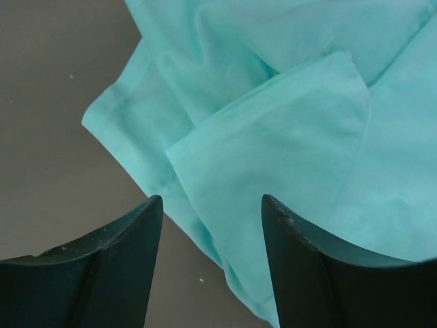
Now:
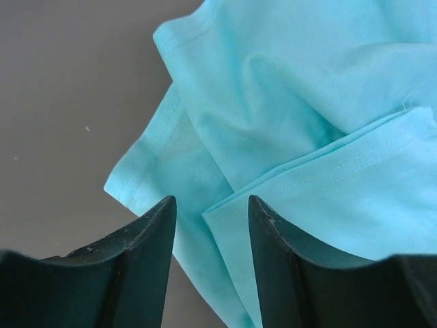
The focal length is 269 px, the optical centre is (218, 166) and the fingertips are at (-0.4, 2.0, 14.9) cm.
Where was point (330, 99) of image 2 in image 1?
[265, 43]
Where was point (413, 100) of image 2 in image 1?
[334, 46]
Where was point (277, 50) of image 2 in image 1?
[221, 3]
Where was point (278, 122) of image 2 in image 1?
[227, 64]
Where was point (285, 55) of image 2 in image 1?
[228, 7]
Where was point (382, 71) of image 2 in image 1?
[308, 21]
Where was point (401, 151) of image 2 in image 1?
[323, 86]
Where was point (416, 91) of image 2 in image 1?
[338, 39]
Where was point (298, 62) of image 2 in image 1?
[238, 13]
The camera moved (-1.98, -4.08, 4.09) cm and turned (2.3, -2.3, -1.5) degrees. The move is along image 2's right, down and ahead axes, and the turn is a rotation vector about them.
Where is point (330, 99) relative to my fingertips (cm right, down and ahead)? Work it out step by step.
Same point in image 1: (265, 43)
Lens distortion: small
Without the rotation = (265, 43) rotated by (-2.3, 2.3, 1.5) degrees = (278, 56)
Disparity in x = 278 − 330 = -52 px
Pixels from centre = 278 − 218 = 60 px
Depth = (focal length × move right − pixels from centre × move ahead) / disparity = (269 × (-1.98) − 60 × 4.09) / (-52) = (-532.62 − 245.4) / (-52) = -778.02 / (-52) = 15.0 cm
Right of the camera = (x − centre x) × depth / focal length = (330 − 218) × 15.0 / 269 = 6.2 cm
Down from the camera = (y − centre y) × depth / focal length = (99 − 166) × 15.0 / 269 = -3.7 cm
Offset = (right, down, depth) − fingertips = (6.2, -3.7, 15.0) − (-0.4, 2.0, 14.9) = (6.6, -5.7, 0.1) cm
Is that point where the fingertips would close? no
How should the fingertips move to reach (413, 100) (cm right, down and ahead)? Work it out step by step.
Same point in image 1: (334, 46)
Lens distortion: small
Without the rotation = (334, 46) rotated by (-2.3, 2.3, 1.5) degrees = (348, 60)
Disparity in x = 348 − 413 = -65 px
Pixels from centre = 348 − 218 = 130 px
Depth = (focal length × move right − pixels from centre × move ahead) / disparity = (269 × (-1.98) − 130 × 4.09) / (-65) = (-532.62 − 531.7) / (-65) = -1064.32 / (-65) = 16.4 cm
Right of the camera ≈ 12.1 cm
Down from the camera ≈ -4.0 cm
Offset = (right, down, depth) − fingertips = (12.1, -4.0, 16.4) − (-0.4, 2.0, 14.9) = (12.5, -6.0, 1.5) cm
Is that point where the fingertips would close? no
